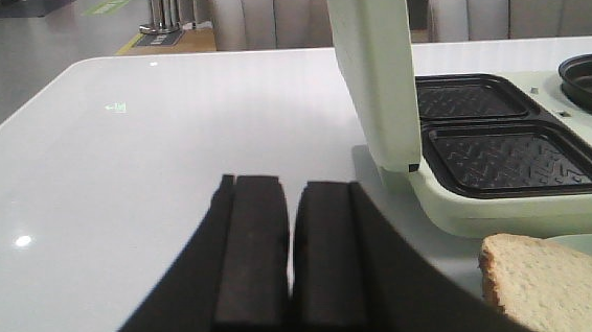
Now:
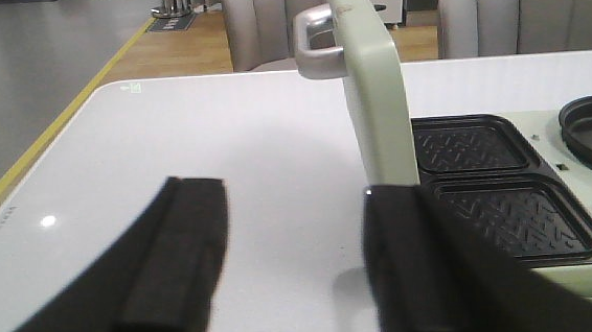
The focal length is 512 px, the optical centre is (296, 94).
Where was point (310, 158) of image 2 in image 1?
[296, 122]
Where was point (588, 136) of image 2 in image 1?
[591, 89]
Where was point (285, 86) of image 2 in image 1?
[271, 63]
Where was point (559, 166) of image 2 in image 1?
[561, 113]
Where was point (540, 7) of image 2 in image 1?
[530, 7]
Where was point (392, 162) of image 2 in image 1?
[385, 64]
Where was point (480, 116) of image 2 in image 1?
[475, 75]
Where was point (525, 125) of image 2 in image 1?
[523, 82]
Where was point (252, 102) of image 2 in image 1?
[237, 77]
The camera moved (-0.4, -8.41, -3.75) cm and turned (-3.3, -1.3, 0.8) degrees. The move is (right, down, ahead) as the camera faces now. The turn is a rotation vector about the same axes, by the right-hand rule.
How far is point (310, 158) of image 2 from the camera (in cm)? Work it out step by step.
In image 1: (296, 122)
Lens distortion: small
With the camera's turn undone = (296, 122) rotated by (3.3, 1.3, -0.8) degrees = (308, 92)
Parallax in y = 92 - 158 = -66 px
Pixels from centre = 92 - 94 = -2 px
Depth = (focal length × move down - pixels from centre × move ahead) / parallax = (512 × (-8.41) - (-2) × (-3.75)) / (-66) = (-4305.92 - 7.5) / (-66) = -4313.42 / (-66) = 65.4 cm
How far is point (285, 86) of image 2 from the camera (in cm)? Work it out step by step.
In image 1: (271, 63)
Lens distortion: small
With the camera's turn undone = (271, 63) rotated by (3.3, 1.3, -0.8) degrees = (282, 34)
Parallax in y = 34 - 86 = -52 px
Pixels from centre = 34 - 94 = -60 px
Depth = (focal length × move down - pixels from centre × move ahead) / parallax = (512 × (-8.41) - (-60) × (-3.75)) / (-52) = (-4305.92 - 225) / (-52) = -4530.92 / (-52) = 87.1 cm
